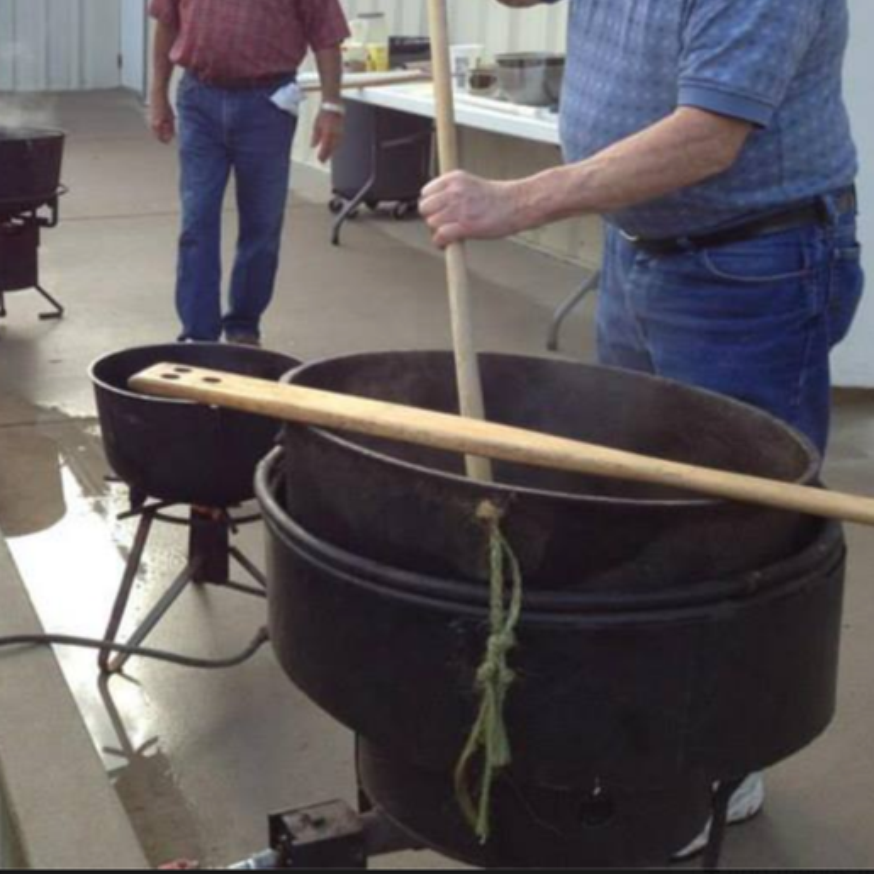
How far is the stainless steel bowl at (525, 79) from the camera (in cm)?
629.7
